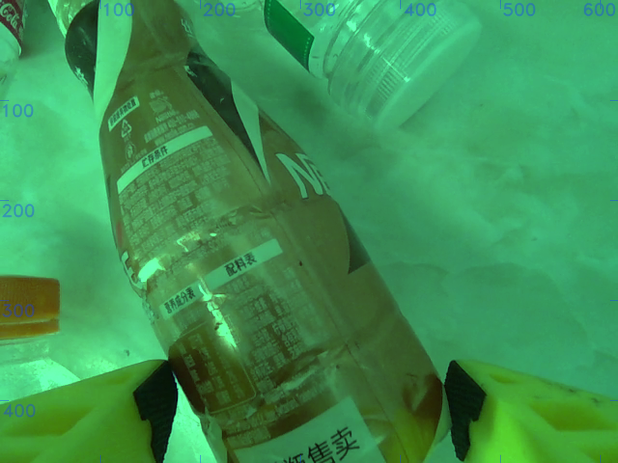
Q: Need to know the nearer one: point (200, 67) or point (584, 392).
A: The nearer to the camera, of point (200, 67) and point (584, 392), is point (584, 392).
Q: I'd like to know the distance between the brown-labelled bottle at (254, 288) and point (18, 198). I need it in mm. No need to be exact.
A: In the real scene, the brown-labelled bottle at (254, 288) and point (18, 198) are separated by 122 mm, point to point.
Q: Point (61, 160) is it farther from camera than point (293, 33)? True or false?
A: True
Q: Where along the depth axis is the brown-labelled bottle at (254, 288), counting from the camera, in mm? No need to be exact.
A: The distance from the camera to the brown-labelled bottle at (254, 288) is 78 mm.
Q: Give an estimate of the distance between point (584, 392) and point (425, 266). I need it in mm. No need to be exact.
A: The distance from point (584, 392) to point (425, 266) is 60 mm.
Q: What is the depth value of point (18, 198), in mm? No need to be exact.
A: Along the camera's viewing axis, point (18, 198) is 143 mm out.
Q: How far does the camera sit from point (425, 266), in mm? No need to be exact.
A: The distance from the camera to point (425, 266) is 126 mm.
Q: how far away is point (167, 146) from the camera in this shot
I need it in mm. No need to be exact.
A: The range from the camera to point (167, 146) is 87 mm.
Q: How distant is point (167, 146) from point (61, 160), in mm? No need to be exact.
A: The straight-line distance between point (61, 160) and point (167, 146) is 85 mm.
